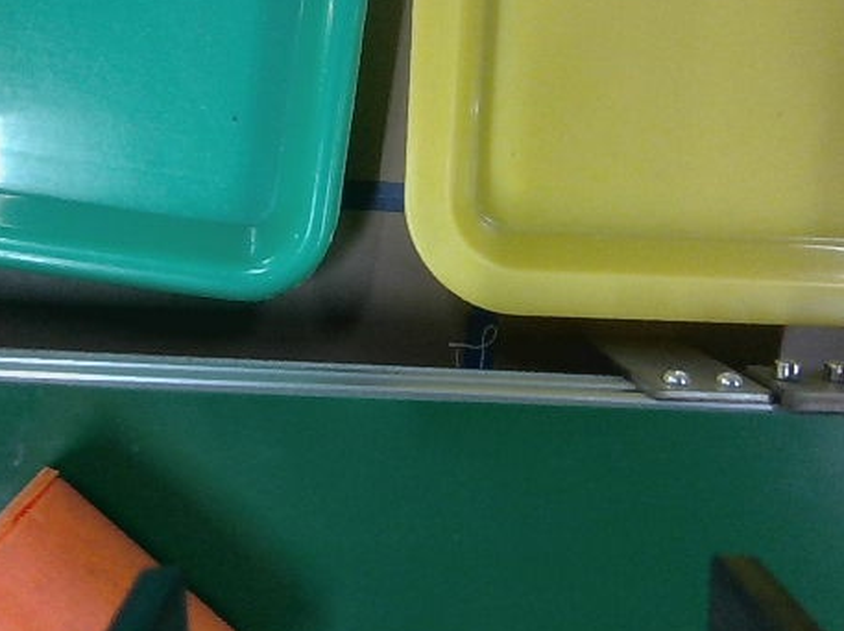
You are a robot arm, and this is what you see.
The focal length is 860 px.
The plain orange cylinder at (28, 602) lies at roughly 204 mm from the camera.
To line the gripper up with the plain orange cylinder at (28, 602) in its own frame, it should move 95 mm to the left and 26 mm down.
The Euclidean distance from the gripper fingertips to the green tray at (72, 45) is 206 mm.
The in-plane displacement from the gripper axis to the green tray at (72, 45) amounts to 110 mm to the left and 117 mm up.
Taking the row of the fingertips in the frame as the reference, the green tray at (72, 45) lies above it.
